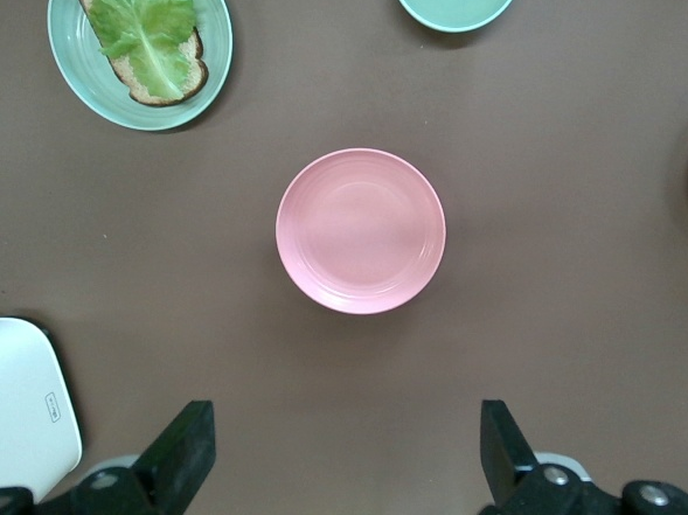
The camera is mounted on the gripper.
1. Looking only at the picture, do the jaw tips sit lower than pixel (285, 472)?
no
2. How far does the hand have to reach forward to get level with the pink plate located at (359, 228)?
0.393 metres
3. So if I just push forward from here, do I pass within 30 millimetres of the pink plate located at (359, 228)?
no
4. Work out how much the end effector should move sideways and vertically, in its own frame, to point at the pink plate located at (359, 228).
left: 0.013 metres; up: 0.042 metres
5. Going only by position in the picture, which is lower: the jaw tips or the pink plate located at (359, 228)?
the jaw tips
